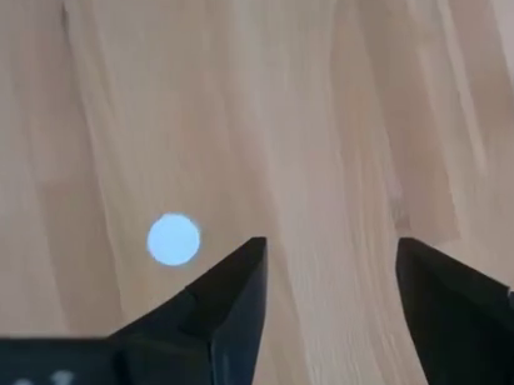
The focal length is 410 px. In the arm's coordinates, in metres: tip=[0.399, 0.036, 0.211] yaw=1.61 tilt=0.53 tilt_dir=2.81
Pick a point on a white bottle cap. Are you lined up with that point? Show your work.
White bottle cap: at (174, 239)
Going straight down, the gripper lands at: (247, 251)
Error right in the picture ≈ -0.049 m
Error up in the picture ≈ 0.008 m
Picture right, in the arm's axes = (cos(yaw), sin(yaw)) = (cos(1.61), sin(1.61)) = (-0.039, 0.999)
Picture up, in the arm's axes = (-sin(yaw), cos(yaw)) = (-0.999, -0.039)
Move = error right * picture right + error up * picture up = -0.049 * (-0.039, 0.999) + 0.008 * (-0.999, -0.039) = (-0.006, -0.049) m
Goal = tip + move = (0.399, 0.036) + (-0.006, -0.049) = (0.393, -0.013) m
Distance to move = sqrt((-0.006)^2 + (-0.049)^2) = 0.049 m
Lined up (within 0.02 m)? 0.049 >= 0.02, so no
